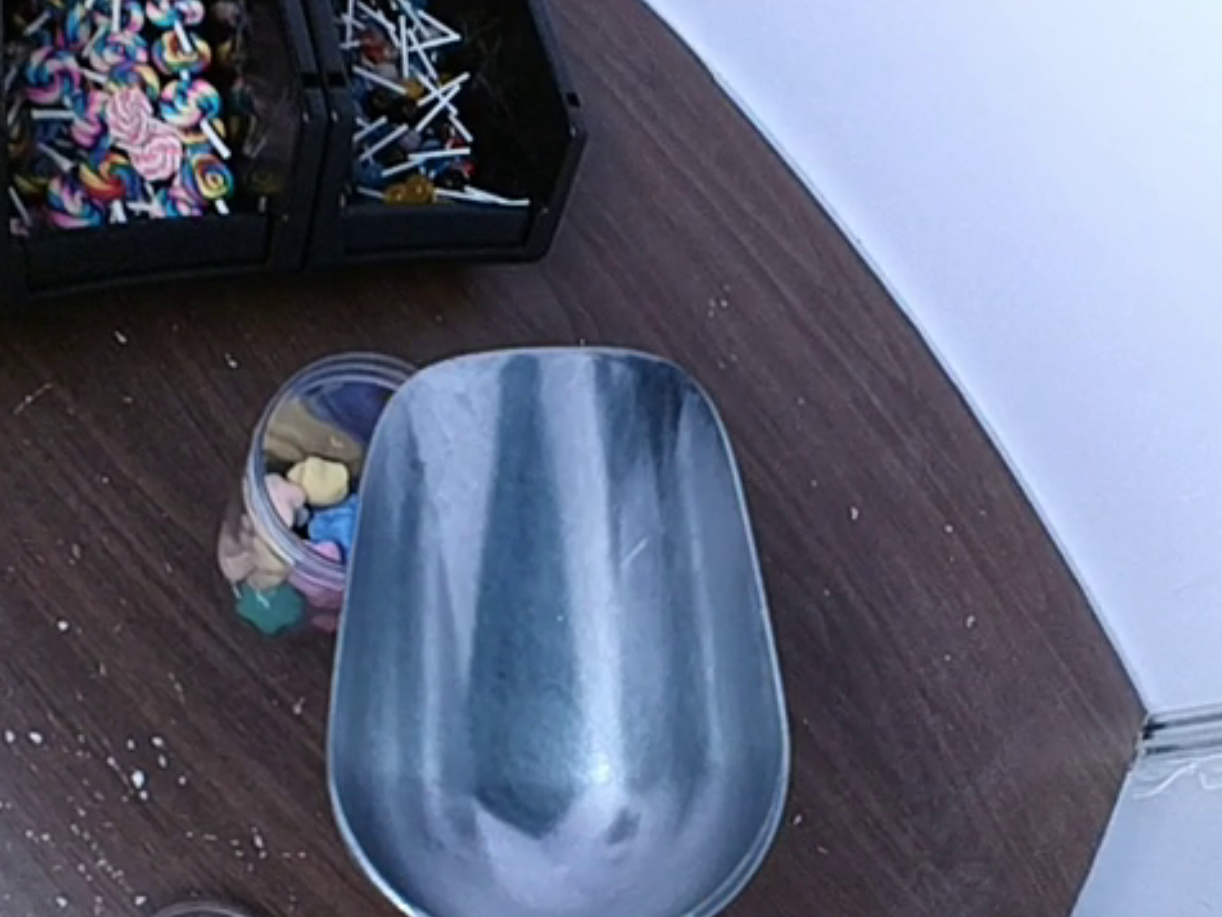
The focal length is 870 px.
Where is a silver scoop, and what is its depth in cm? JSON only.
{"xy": [555, 756], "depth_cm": 12.2}
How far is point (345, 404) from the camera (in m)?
0.244
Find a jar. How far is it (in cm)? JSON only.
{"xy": [311, 430], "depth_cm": 24.4}
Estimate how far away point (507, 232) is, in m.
0.359
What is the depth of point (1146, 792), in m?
0.569
